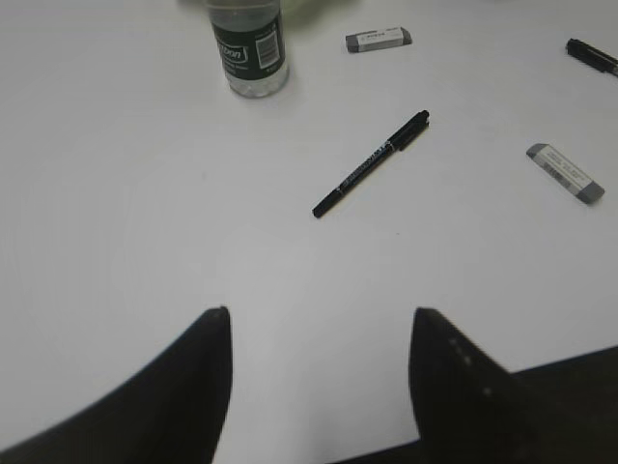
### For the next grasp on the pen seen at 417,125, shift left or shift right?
Right for the pen seen at 417,125.

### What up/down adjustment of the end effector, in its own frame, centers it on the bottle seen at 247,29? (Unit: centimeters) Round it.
Go 8 cm up.

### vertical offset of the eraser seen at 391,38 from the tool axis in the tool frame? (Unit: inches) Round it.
Move the gripper 3 in up.

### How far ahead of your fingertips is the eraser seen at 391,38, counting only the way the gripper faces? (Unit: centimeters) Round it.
39 cm in the pointing direction.

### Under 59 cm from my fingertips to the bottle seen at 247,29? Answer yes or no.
Yes.

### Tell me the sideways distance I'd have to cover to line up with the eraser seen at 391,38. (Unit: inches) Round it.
From here, 3 in right.

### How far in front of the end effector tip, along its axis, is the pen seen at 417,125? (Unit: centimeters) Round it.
Estimated 31 cm.

